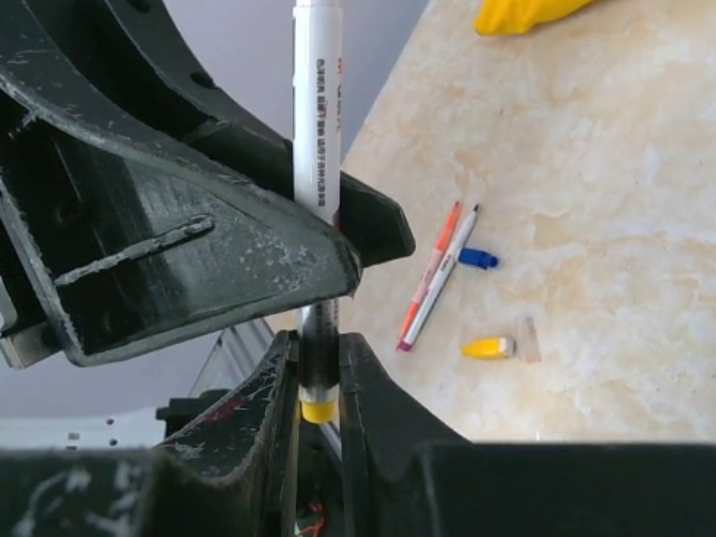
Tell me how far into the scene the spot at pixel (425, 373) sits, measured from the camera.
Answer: 46 cm
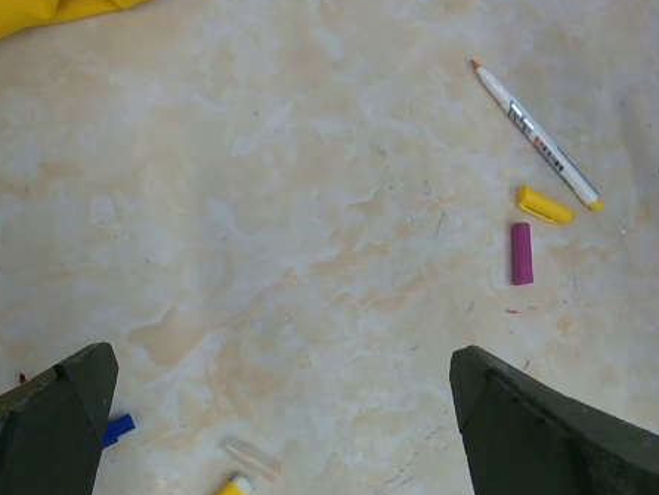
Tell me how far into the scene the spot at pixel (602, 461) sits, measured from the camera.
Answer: 8 cm
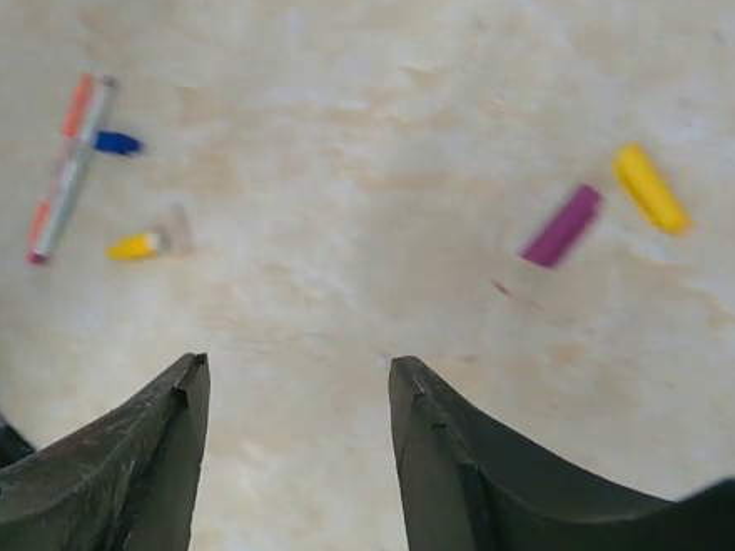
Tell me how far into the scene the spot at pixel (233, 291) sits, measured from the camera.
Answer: 37 cm
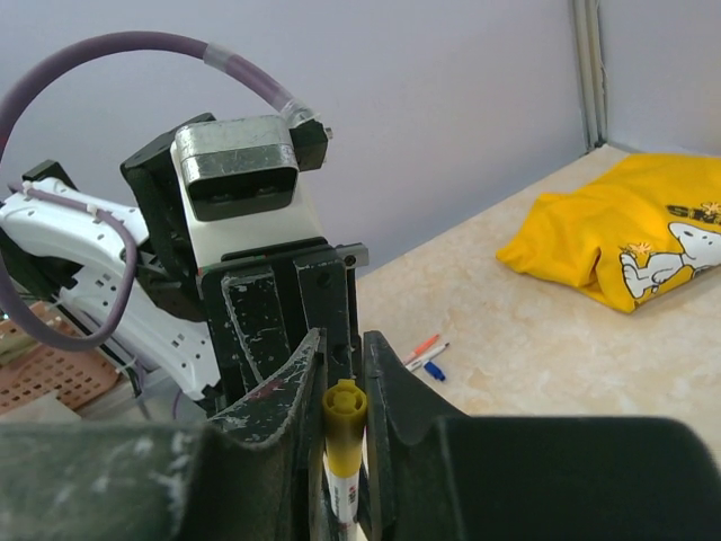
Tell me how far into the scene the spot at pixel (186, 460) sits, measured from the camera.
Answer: 3 cm
